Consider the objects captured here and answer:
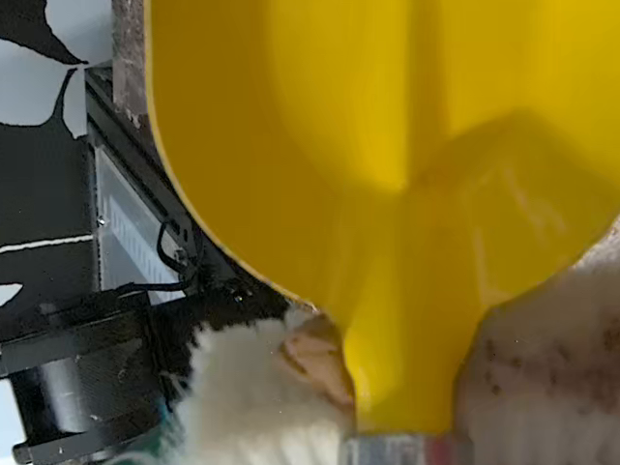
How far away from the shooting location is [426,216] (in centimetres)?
9.3

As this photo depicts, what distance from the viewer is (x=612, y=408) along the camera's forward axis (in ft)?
0.29

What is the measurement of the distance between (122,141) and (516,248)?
0.56 meters

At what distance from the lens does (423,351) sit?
84 mm

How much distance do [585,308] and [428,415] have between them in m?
0.03

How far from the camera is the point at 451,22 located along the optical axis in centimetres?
9.5

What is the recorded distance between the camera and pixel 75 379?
38.2 cm

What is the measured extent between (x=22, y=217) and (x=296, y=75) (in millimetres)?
656

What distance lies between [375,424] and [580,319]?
0.04 m

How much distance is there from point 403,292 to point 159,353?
343 millimetres

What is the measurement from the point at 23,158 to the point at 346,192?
0.63 meters

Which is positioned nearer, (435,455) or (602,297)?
(435,455)

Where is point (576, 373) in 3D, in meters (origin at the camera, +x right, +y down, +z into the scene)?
(0.040, 0.020, 0.092)

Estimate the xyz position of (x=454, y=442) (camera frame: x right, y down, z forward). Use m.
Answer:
(0.018, 0.024, 0.076)

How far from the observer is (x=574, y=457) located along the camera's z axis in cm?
9.0

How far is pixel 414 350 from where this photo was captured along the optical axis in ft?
0.28

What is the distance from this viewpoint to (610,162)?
0.09 meters

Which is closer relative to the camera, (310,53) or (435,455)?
(435,455)

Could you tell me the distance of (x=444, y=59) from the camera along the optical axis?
0.10m

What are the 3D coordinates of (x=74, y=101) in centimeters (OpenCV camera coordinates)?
(-21.4, -11.1, 66.0)
